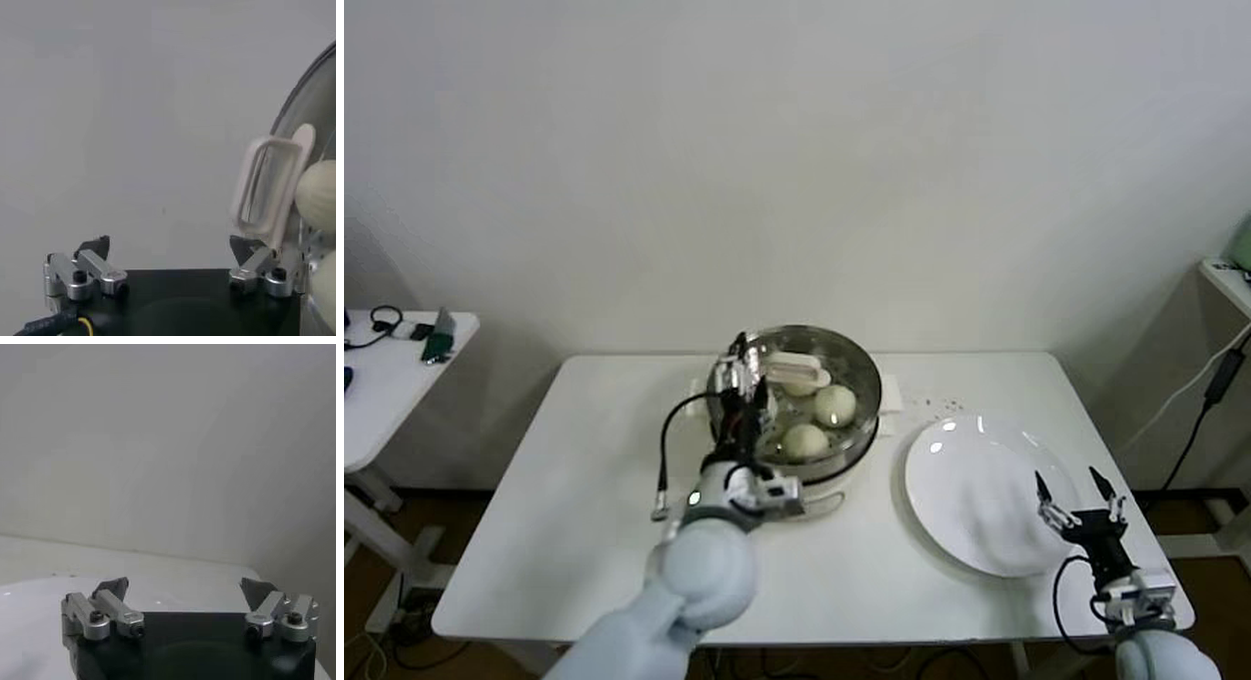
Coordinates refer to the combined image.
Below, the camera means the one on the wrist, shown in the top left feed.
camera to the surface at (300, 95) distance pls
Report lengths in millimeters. 354 mm
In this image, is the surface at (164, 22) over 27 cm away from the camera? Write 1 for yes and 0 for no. 1
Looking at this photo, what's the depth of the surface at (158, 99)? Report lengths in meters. 0.546 m
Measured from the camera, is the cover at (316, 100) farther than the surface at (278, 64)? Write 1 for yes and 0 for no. 0
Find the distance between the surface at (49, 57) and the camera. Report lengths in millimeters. 535 mm
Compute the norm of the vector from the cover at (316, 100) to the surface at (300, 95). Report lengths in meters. 0.019 m
